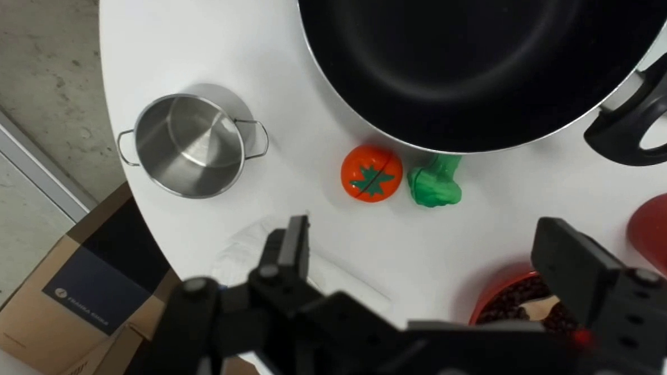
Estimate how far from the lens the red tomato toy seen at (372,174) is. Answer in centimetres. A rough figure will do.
38
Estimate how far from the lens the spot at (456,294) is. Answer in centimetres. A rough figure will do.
49
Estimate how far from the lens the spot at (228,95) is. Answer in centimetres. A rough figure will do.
38
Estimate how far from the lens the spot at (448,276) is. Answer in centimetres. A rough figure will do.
48
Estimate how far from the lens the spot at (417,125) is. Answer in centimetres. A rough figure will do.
35
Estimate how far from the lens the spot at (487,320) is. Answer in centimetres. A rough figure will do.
47
